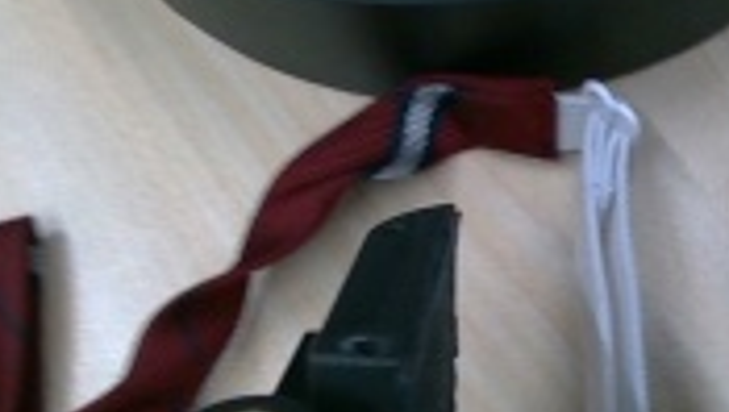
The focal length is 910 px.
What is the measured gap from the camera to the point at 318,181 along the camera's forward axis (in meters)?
0.137

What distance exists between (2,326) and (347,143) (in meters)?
0.056

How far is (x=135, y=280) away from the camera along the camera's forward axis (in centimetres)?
14.5

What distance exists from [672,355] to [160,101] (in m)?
0.090

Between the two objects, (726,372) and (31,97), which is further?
(31,97)

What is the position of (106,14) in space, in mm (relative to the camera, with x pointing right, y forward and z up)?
(-43, 162, 32)

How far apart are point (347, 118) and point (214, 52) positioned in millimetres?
30

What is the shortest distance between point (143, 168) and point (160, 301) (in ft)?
0.073

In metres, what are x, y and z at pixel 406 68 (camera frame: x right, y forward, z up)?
(0.007, 0.133, 0.020)

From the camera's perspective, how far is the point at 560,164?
13.6cm

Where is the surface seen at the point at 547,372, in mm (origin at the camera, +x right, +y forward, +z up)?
(26, 127, -24)

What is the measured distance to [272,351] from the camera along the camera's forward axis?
13.6 centimetres

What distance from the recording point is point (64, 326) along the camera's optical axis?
0.474 feet

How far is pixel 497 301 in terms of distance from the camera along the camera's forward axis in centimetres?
13.2

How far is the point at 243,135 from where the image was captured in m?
0.149

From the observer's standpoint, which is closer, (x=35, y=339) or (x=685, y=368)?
(x=685, y=368)

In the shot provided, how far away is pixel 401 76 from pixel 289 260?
3.2 cm

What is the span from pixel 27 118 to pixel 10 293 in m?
0.032

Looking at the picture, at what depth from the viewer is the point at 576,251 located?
13.1 cm

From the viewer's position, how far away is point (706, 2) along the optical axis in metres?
0.125

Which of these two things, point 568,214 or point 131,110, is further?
point 131,110
